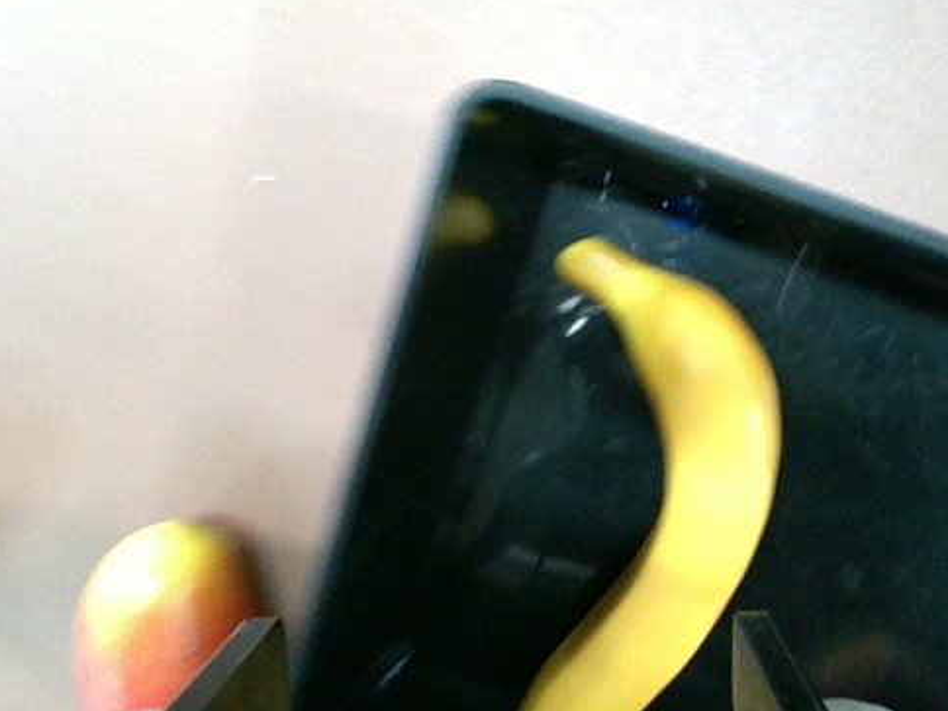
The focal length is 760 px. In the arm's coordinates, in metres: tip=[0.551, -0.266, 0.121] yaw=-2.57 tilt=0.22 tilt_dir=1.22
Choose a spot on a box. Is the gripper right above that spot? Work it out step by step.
Box: pixel (398, 455)
Spot straight below the gripper: (593, 438)
Gap right in the picture ~ -0.047 m
Gap up in the picture ~ 0.018 m (measured parallel to the ground, though from here the point appears below the landing spot)
Picture right, in the arm's axes = (cos(yaw), sin(yaw)) = (cos(-2.57), sin(-2.57)) = (-0.841, -0.541)
Picture up, in the arm's axes = (-sin(yaw), cos(yaw)) = (0.541, -0.841)
Move = gap right * picture right + gap up * picture up = -0.047 * (-0.841, -0.541) + 0.018 * (0.541, -0.841) = (0.049, 0.010) m
Target = tip + move = (0.551, -0.266) + (0.049, 0.010) = (0.600, -0.256) m
Distance to move = sqrt(0.049**2 + 0.010**2) = 0.050 m
Lined up (within 0.02 m)? 0.050 >= 0.02, so no
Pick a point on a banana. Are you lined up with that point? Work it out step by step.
Banana: pixel (700, 455)
Spot straight below the gripper: (593, 438)
Gap right in the picture ~ 0.040 m
Gap up in the picture ~ 0.008 m (measured parallel to the ground, though from here the point appears below the landing spot)
Picture right, in the arm's axes = (cos(yaw), sin(yaw)) = (cos(-2.57), sin(-2.57)) = (-0.841, -0.541)
Picture up, in the arm's axes = (-sin(yaw), cos(yaw)) = (0.541, -0.841)
Move = gap right * picture right + gap up * picture up = 0.040 * (-0.841, -0.541) + 0.008 * (0.541, -0.841) = (-0.029, -0.028) m
Target = tip + move = (0.551, -0.266) + (-0.029, -0.028) = (0.522, -0.294) m
Distance to move = sqrt((-0.029)**2 + (-0.028)**2) = 0.040 m
Lined up (within 0.02 m)? 0.040 >= 0.02, so no
